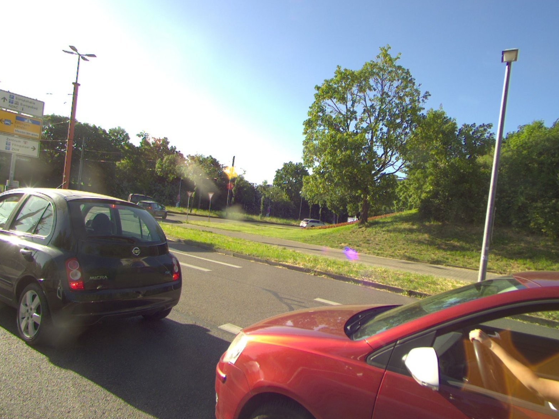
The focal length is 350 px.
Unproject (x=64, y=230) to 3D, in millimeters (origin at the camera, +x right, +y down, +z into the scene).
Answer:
(-2123, 201, 3438)

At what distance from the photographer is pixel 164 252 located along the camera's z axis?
14.3 feet

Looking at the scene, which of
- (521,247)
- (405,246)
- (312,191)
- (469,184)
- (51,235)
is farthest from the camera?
(312,191)

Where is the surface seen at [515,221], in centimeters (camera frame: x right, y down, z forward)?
(1207, 60, 1809)

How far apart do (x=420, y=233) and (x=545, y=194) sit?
613 centimetres

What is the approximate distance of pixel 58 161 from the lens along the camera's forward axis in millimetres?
61845

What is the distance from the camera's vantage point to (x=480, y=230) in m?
19.1

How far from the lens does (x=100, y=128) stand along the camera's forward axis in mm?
72922

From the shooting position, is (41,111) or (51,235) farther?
(41,111)

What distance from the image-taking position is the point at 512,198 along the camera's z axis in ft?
61.9

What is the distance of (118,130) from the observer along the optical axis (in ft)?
238

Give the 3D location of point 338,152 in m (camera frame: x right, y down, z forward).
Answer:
(3.78, -3.49, 22.69)

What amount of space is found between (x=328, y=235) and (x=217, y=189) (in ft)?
182

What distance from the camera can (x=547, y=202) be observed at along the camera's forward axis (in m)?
17.6

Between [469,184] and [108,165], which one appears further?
[108,165]

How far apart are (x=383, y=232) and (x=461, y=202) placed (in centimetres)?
459

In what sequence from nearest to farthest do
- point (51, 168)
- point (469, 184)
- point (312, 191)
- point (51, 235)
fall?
point (51, 235) < point (469, 184) < point (312, 191) < point (51, 168)

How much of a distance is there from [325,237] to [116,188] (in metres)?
57.8

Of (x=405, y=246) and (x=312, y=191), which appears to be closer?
(x=405, y=246)

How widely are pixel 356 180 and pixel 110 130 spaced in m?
68.9

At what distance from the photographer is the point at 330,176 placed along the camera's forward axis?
20.6 metres

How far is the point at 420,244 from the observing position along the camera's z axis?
18561 mm

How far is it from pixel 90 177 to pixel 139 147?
1317cm
